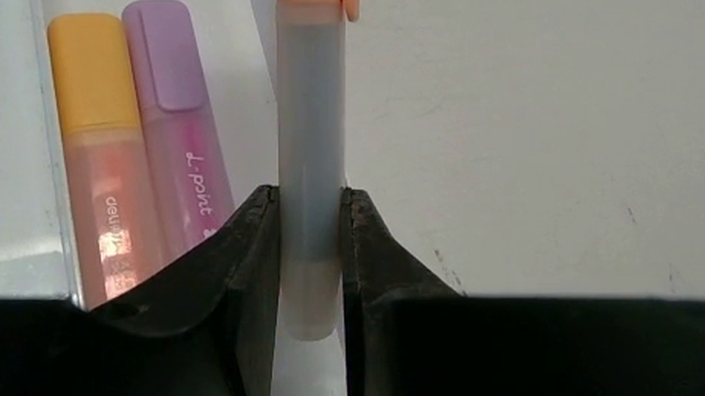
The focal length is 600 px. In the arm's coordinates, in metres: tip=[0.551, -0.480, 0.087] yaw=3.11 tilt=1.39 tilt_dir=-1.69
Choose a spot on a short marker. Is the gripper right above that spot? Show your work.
Short marker: pixel (311, 52)
Spot straight below the gripper: (312, 201)
Offset right in the picture ≈ -0.015 m
Offset up in the picture ≈ 0.018 m
Picture right, in the arm's axes = (cos(yaw), sin(yaw)) = (cos(3.11), sin(3.11)) = (-1.000, 0.032)
Picture up, in the arm's axes = (-sin(yaw), cos(yaw)) = (-0.032, -1.000)
Move = offset right * picture right + offset up * picture up = -0.015 * (-1.000, 0.032) + 0.018 * (-0.032, -1.000) = (0.014, -0.018) m
New position = tip + move = (0.551, -0.480) + (0.014, -0.018) = (0.565, -0.498) m
Distance to move = sqrt(0.014^2 + (-0.018)^2) = 0.023 m
Lined up (within 0.02 m)? 0.023 >= 0.02, so no
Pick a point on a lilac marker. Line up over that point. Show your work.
Lilac marker: pixel (178, 129)
Spot straight below the gripper: (312, 201)
Offset right in the picture ≈ -0.028 m
Offset up in the picture ≈ 0.036 m
Picture right, in the arm's axes = (cos(yaw), sin(yaw)) = (cos(3.11), sin(3.11)) = (-1.000, 0.032)
Picture up, in the arm's axes = (-sin(yaw), cos(yaw)) = (-0.032, -1.000)
Move = offset right * picture right + offset up * picture up = -0.028 * (-1.000, 0.032) + 0.036 * (-0.032, -1.000) = (0.027, -0.037) m
New position = tip + move = (0.551, -0.480) + (0.027, -0.037) = (0.578, -0.517) m
Distance to move = sqrt(0.027^2 + (-0.037)^2) = 0.046 m
Lined up before the move (within 0.02 m)? 0.046 >= 0.02, so no
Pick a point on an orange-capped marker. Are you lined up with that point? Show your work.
Orange-capped marker: pixel (98, 152)
Spot straight below the gripper: (312, 201)
Offset right in the picture ≈ -0.051 m
Offset up in the picture ≈ 0.023 m
Picture right, in the arm's axes = (cos(yaw), sin(yaw)) = (cos(3.11), sin(3.11)) = (-1.000, 0.032)
Picture up, in the arm's axes = (-sin(yaw), cos(yaw)) = (-0.032, -1.000)
Move = offset right * picture right + offset up * picture up = -0.051 * (-1.000, 0.032) + 0.023 * (-0.032, -1.000) = (0.050, -0.025) m
New position = tip + move = (0.551, -0.480) + (0.050, -0.025) = (0.601, -0.505) m
Distance to move = sqrt(0.050^2 + (-0.025)^2) = 0.056 m
Lined up (within 0.02 m)? 0.056 >= 0.02, so no
